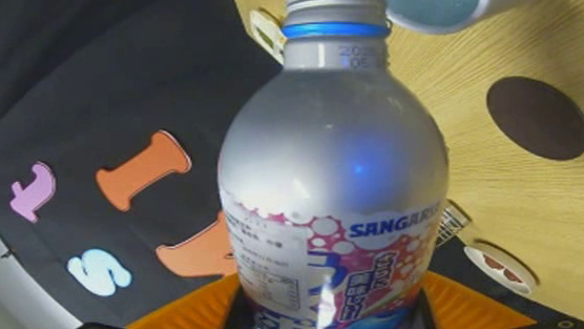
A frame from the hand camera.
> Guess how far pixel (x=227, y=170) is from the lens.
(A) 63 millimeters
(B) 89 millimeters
B
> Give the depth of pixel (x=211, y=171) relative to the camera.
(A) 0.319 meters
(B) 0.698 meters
B
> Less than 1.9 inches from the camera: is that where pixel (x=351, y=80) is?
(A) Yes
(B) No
B
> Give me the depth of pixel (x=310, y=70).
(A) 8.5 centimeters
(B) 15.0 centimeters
A
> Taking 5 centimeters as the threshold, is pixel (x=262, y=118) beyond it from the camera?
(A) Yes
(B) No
A
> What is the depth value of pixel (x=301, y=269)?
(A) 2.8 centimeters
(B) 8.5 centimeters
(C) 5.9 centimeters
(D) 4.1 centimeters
B
